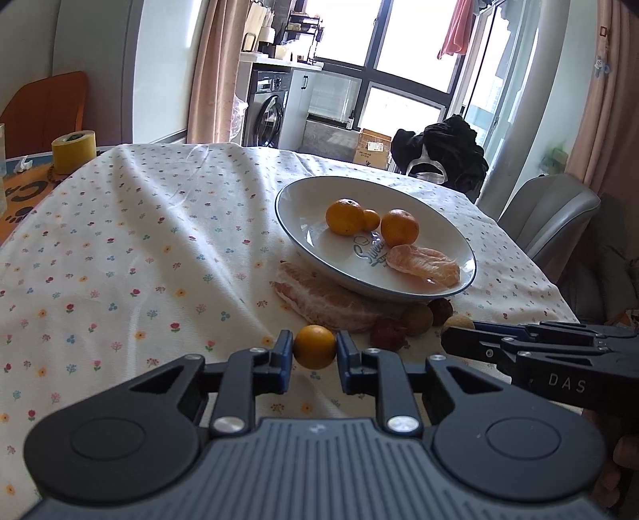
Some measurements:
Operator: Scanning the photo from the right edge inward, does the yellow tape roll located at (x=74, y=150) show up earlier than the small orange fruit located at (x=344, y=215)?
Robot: no
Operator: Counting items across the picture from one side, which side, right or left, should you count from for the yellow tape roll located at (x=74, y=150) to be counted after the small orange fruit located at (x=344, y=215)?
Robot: right
